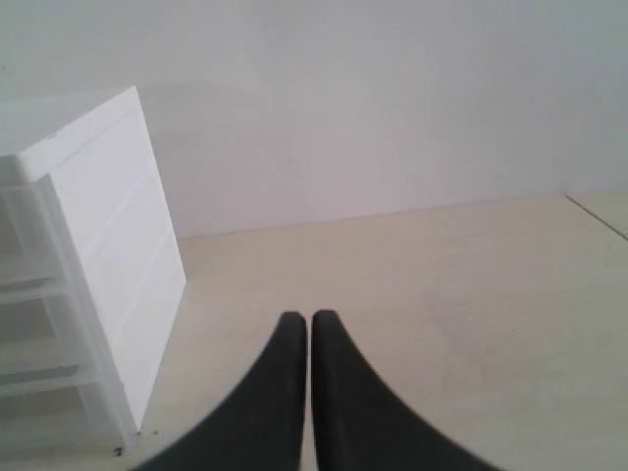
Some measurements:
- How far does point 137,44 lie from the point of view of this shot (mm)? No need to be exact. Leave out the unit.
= 587
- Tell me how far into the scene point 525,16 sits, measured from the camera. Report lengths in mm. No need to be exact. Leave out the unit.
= 595
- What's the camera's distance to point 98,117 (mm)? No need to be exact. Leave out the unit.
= 376
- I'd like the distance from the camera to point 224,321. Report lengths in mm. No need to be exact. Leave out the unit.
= 504
